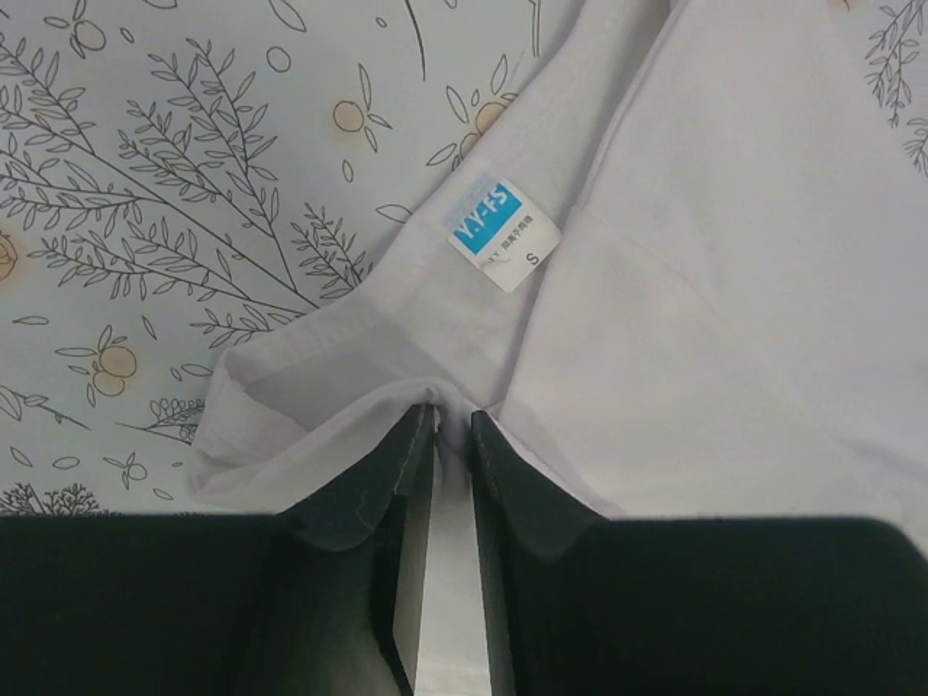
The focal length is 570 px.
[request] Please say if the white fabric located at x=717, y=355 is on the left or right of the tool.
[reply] right
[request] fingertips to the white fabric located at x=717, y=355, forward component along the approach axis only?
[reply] approx. 48 mm
